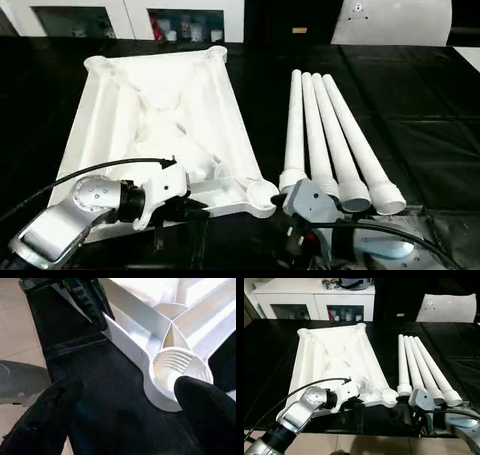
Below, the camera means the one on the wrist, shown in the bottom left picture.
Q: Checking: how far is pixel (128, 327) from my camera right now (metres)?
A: About 0.219 metres.
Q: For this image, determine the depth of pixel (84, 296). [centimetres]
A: About 16.0 centimetres.
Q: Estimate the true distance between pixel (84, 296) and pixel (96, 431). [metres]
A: About 0.147 metres.
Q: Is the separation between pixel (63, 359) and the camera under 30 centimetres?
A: Yep.
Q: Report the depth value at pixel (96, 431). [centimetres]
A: About 14.4 centimetres.
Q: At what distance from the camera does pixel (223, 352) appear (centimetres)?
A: About 20.0 centimetres.
